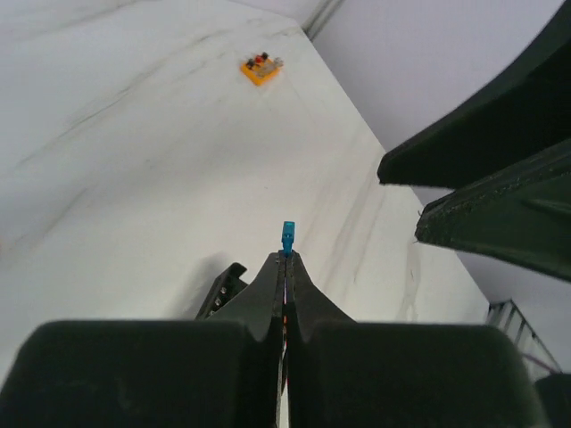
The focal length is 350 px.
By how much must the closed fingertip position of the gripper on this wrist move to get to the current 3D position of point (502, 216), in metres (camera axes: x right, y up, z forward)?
(0.081, 0.018, -0.031)

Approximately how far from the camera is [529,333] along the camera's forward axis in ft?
2.137

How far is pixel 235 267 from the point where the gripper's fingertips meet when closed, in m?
0.172

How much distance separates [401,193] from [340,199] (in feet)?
0.587

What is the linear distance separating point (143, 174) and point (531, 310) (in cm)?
71.6

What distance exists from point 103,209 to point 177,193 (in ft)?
0.242

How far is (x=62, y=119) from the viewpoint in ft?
1.047

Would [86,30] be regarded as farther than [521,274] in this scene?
No

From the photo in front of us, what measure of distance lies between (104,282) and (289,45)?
573 millimetres

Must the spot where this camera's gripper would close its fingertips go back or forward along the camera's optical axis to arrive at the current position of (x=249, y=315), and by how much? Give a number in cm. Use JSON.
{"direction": "back", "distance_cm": 6.7}

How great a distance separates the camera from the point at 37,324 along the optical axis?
0.235 metres

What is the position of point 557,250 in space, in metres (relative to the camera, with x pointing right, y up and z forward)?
(0.098, -0.012, 0.125)

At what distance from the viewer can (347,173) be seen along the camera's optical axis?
56.6 cm

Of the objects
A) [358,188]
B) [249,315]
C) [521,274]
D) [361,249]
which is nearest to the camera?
[249,315]

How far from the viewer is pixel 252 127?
480mm

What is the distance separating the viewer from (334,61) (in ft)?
2.596

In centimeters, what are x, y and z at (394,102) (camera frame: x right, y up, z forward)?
(22.8, 23.5, 72.6)

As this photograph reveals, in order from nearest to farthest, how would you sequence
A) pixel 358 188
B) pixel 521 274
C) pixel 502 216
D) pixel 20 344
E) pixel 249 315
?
pixel 249 315 → pixel 502 216 → pixel 20 344 → pixel 358 188 → pixel 521 274

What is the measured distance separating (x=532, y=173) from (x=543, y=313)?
2.277 feet

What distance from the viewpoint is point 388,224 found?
56.0 cm

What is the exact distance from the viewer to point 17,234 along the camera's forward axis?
254 millimetres

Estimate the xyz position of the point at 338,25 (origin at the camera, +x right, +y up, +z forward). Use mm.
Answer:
(118, 422, 770)

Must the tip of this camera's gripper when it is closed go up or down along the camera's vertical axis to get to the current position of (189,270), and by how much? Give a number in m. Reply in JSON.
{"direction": "down", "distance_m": 0.033}

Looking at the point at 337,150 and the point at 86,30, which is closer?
the point at 86,30

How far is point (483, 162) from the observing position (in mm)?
165

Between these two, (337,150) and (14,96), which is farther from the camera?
(337,150)

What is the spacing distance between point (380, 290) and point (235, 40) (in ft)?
1.474
